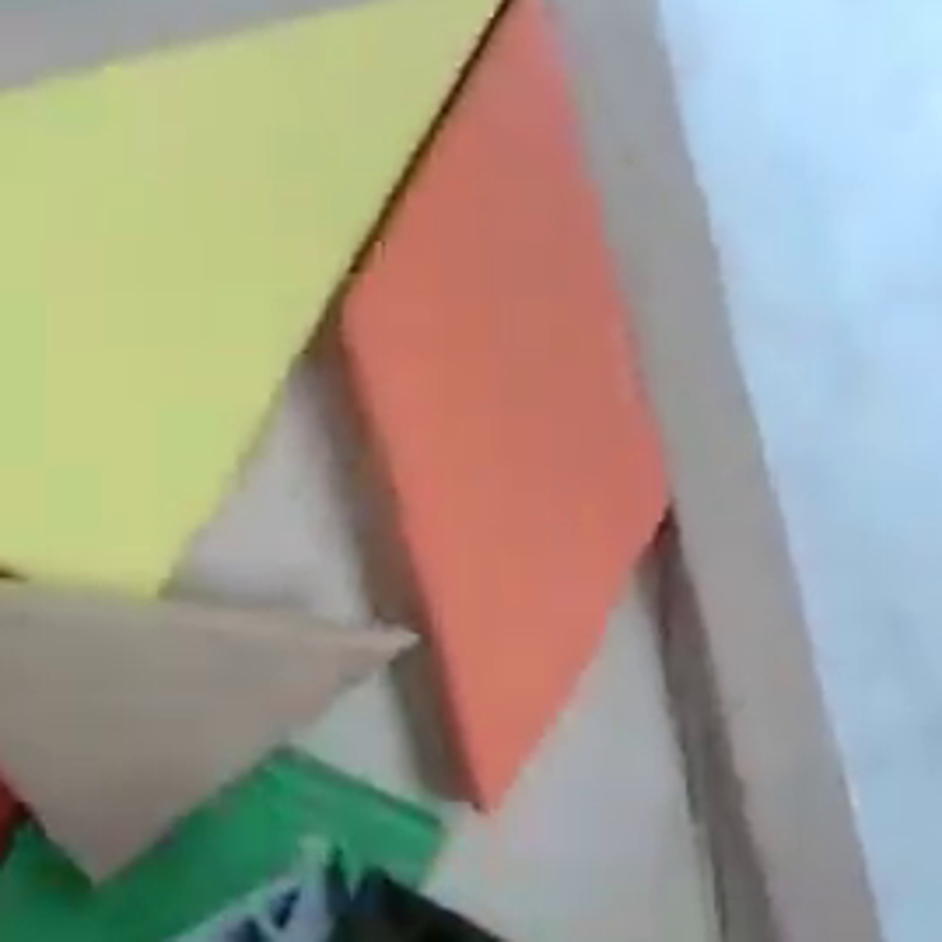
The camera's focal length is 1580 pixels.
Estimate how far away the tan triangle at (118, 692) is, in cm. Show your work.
True span ≈ 2.5 cm
Edges: (99, 877), (129, 592)
Span in the image = √((129 − 99)² + (877 − 592)²) = 287 px
Distance = focal length × true span ÷ span in the image = 1580 × 2.5 ÷ 287 = 13.8 cm
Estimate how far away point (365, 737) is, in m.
0.15
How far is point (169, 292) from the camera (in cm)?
13.9
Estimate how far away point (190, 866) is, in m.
0.14
